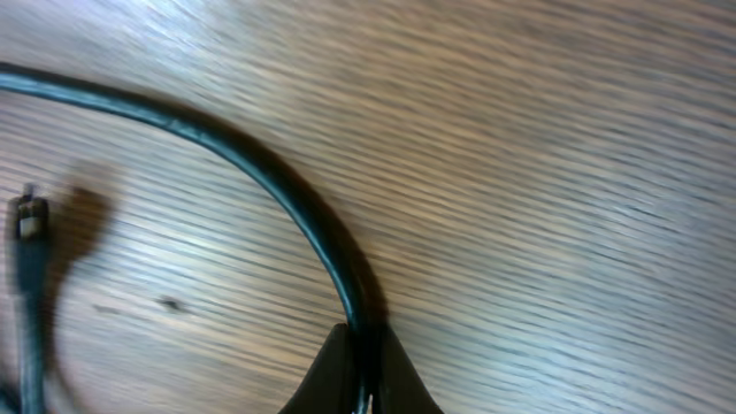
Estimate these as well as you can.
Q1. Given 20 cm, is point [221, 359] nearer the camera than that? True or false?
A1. true

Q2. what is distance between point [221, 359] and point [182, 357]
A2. 1.3 cm

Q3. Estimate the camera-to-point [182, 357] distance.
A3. 11.0 cm

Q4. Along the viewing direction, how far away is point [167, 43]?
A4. 7.9 cm

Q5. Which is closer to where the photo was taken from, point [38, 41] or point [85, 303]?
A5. point [38, 41]

